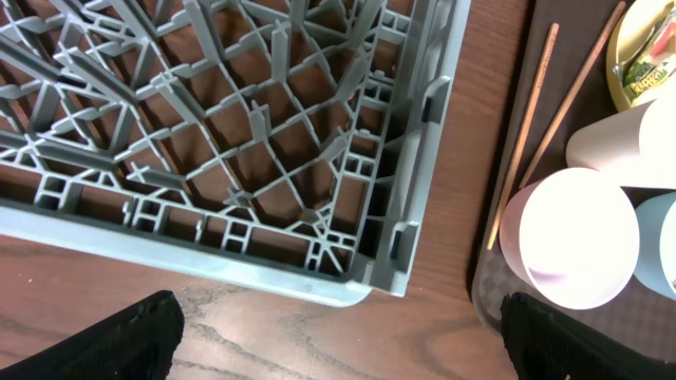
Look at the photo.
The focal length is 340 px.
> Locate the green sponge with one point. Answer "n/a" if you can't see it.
n/a
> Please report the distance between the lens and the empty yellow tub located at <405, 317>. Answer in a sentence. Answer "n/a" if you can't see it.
n/a
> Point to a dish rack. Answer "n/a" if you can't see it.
<264, 158>
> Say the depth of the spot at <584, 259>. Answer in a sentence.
I'd say 0.321 m.
